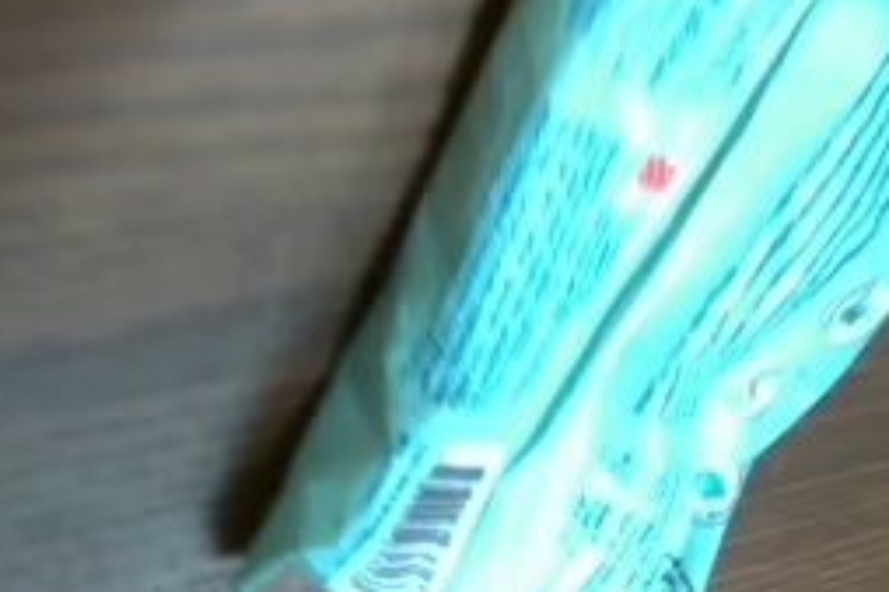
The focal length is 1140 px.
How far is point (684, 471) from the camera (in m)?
0.17
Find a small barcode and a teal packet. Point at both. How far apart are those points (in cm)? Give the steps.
Small barcode: at (428, 523), depth ≈ 15.8 cm
Teal packet: at (656, 271), depth ≈ 14.8 cm
Offset in the image plane ≈ 4.5 cm
Depth offset = 15.8 - 14.8 = 1.0 cm
Straight-line distance = √(offset in the image plane² + depth offset²) = √(4.5² + 1.0²) = 4.6 cm
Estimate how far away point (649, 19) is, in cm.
13.4
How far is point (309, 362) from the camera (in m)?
0.16
